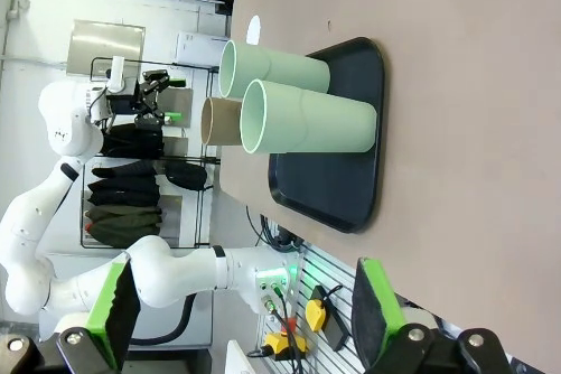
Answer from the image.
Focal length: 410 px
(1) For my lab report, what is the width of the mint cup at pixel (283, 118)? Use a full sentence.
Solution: The real-world width of the mint cup at pixel (283, 118) is close to 0.071 m.
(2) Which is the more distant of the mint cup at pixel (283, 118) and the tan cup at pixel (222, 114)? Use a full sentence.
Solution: Measured from the camera, the farther of the mint cup at pixel (283, 118) and the tan cup at pixel (222, 114) is the tan cup.
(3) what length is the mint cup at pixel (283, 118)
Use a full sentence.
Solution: A ruler laid along the mint cup at pixel (283, 118) would read about 0.172 m.
